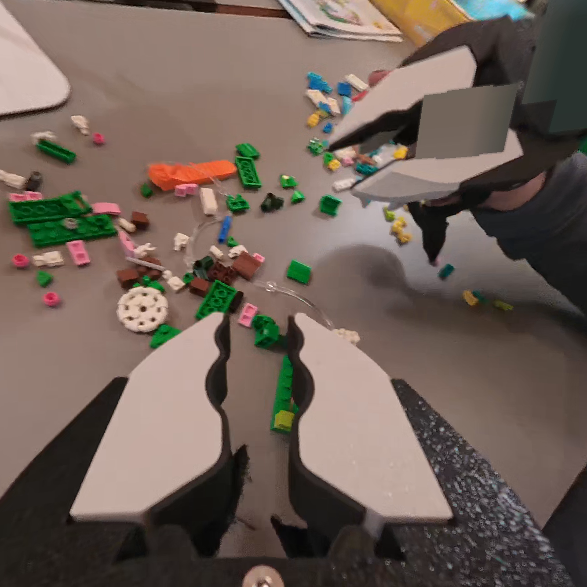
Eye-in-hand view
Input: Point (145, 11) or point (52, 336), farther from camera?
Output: Point (145, 11).
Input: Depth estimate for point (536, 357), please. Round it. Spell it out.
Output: Thirty-three centimetres.
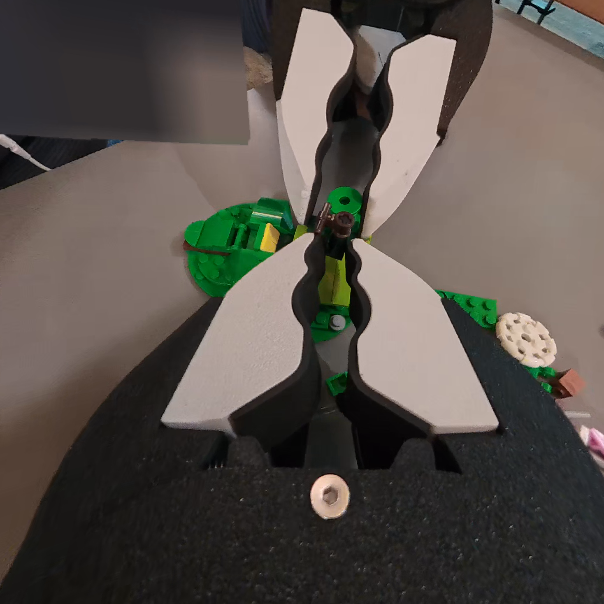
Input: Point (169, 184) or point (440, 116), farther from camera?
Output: Point (169, 184).
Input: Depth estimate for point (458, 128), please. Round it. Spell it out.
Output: Twenty-two centimetres.
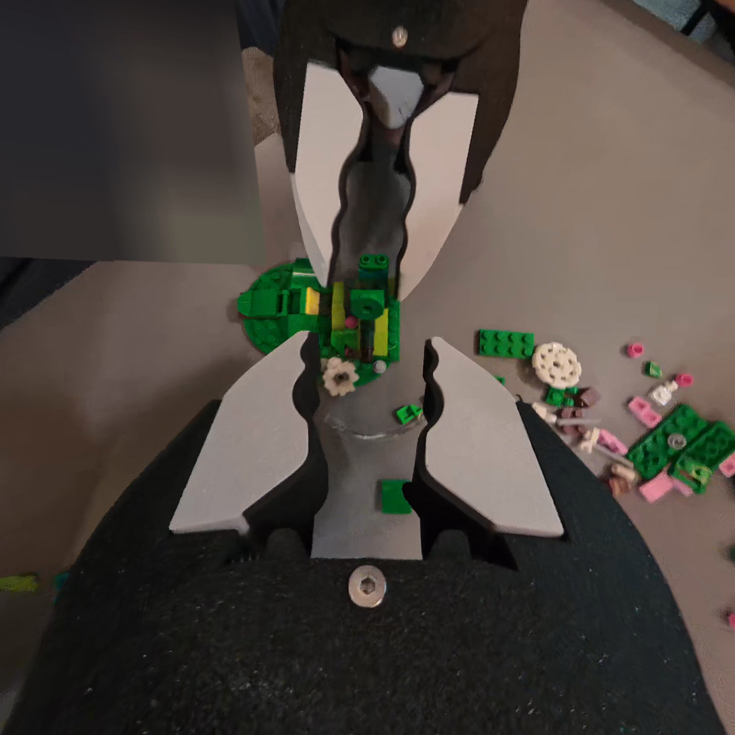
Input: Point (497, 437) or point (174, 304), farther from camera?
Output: Point (174, 304).
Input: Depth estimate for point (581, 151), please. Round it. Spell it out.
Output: Twenty-two centimetres.
